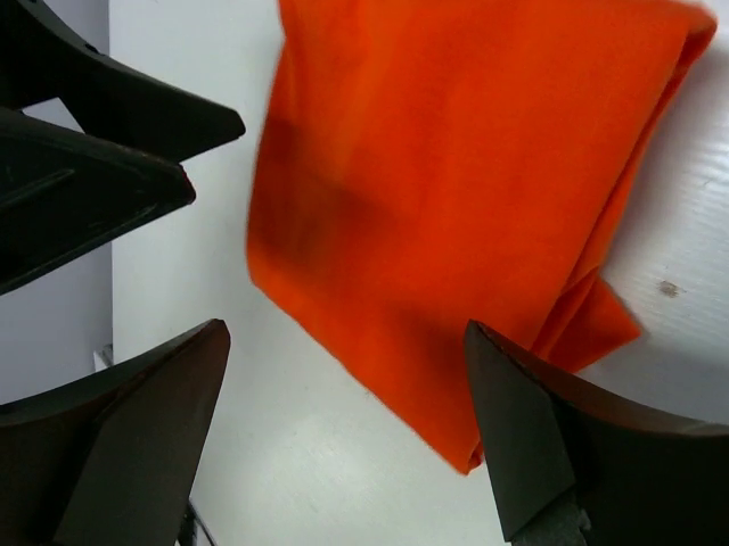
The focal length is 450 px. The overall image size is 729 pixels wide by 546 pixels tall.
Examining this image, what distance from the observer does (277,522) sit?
413mm

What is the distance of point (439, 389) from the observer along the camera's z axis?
0.219 m

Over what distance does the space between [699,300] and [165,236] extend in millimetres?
519

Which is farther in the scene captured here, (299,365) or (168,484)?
(299,365)

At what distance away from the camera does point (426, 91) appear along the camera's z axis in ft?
0.614

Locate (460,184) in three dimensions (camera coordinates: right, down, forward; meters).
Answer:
(0.040, -0.040, 0.186)

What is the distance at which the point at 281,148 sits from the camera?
0.871ft

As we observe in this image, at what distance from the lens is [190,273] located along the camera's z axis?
48.9cm

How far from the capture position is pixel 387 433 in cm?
28.8

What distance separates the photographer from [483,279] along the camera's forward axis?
0.615 ft

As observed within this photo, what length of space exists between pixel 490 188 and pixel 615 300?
0.068 m

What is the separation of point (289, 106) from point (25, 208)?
151 mm

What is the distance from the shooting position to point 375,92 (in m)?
0.205

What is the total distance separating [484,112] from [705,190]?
8.2 centimetres

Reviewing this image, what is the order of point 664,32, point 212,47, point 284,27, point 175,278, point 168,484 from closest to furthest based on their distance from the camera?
point 168,484
point 664,32
point 284,27
point 212,47
point 175,278

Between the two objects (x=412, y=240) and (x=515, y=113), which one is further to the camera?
(x=412, y=240)

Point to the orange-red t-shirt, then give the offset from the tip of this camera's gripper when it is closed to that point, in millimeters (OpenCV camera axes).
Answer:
(456, 171), offset (44, -62, 37)

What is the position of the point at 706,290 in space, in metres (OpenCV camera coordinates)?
(0.122, 0.004, 0.158)
